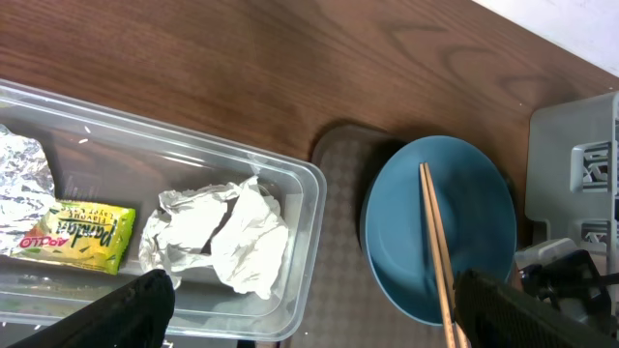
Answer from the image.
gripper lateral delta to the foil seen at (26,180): 228 millimetres to the left
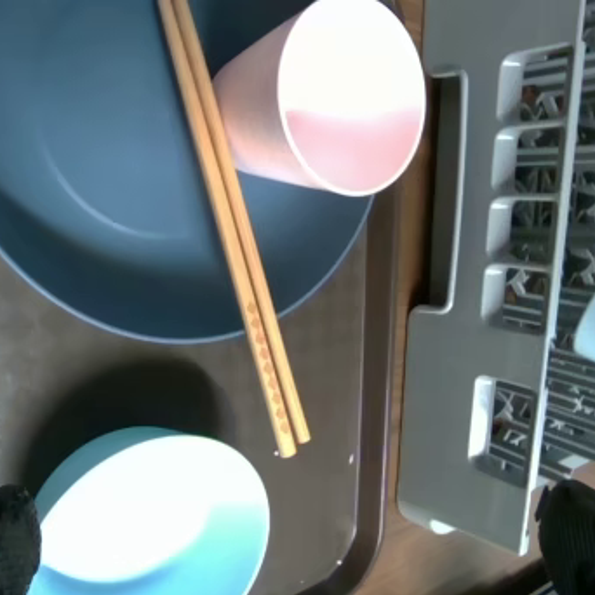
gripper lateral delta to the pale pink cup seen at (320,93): 17 millimetres to the right
